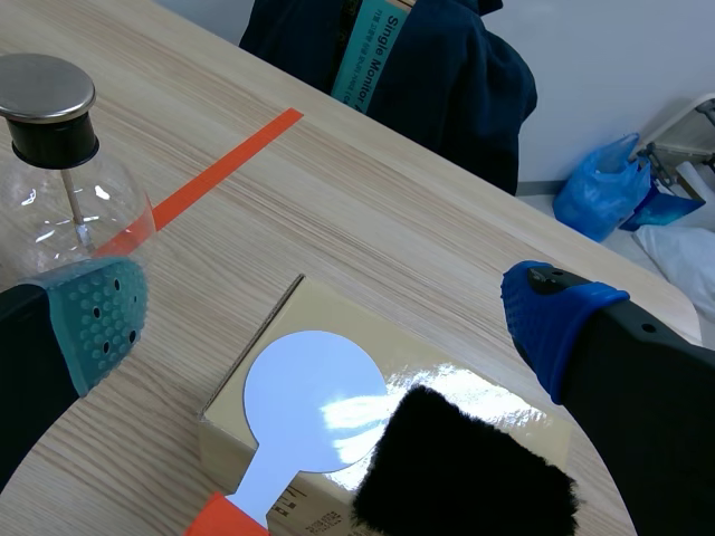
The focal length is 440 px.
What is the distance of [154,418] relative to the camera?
0.913ft

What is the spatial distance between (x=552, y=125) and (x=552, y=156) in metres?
0.176

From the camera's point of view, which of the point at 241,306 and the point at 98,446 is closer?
the point at 98,446

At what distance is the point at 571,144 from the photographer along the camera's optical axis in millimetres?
1663

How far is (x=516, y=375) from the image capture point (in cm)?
37.9

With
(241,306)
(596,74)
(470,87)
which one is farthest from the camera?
(596,74)

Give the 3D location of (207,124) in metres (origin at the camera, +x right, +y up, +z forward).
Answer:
(-0.166, 0.149, 0.459)

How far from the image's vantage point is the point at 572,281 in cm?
9.5

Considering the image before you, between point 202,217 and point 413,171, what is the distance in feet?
0.815

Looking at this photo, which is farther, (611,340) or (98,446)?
(98,446)

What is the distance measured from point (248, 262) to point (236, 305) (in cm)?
4.3

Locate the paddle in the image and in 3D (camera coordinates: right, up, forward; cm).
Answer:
(266, 471), at (-4.2, -8.8, 18.4)

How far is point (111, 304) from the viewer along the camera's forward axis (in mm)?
96

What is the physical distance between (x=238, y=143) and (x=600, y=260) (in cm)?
43.2

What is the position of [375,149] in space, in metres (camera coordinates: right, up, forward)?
(0.014, 0.138, 0.519)

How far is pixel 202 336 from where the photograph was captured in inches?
12.60

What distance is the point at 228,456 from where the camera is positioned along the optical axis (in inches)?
8.16

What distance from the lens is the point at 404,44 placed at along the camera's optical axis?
0.540 m

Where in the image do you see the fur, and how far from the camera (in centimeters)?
[469,475], 20.0 centimeters
